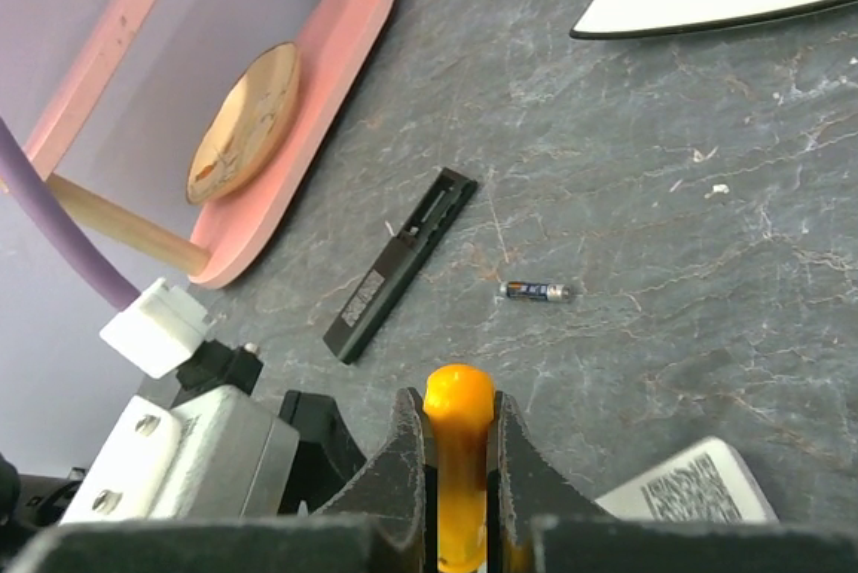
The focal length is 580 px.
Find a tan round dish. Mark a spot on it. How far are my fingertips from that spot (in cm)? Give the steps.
Where the fingertips would meet: at (464, 408), depth ≈ 14.9 cm
Tan round dish: at (253, 121), depth ≈ 63.1 cm
Forward = object depth − fingertip depth = 63.1 − 14.9 = 48.2 cm
Right of the fingertips ≈ -23.8 cm
Down from the fingertips ≈ -25.4 cm
Distance = √(forward² + right² + down²) = √(48.2² + (-23.8)² + (-25.4)²) = 59.5 cm
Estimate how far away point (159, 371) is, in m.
0.146
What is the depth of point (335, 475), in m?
0.209
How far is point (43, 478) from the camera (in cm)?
20.5
